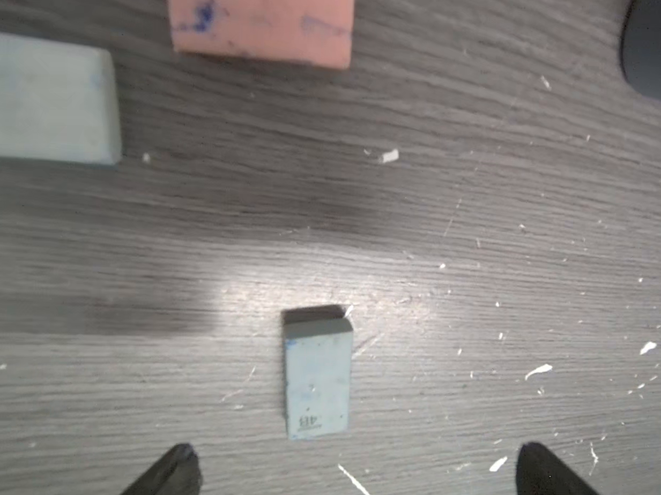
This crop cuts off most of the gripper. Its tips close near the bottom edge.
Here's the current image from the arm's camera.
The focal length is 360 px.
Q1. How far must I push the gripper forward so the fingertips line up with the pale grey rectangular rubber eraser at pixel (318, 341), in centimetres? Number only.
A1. 4.1

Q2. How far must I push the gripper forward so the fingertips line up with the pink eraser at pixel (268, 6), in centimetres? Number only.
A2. 4.4

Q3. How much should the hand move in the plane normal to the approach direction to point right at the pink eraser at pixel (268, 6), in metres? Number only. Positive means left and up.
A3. (+0.021, +0.101)

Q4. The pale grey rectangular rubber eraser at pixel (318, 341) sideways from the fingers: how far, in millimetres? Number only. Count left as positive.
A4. +12

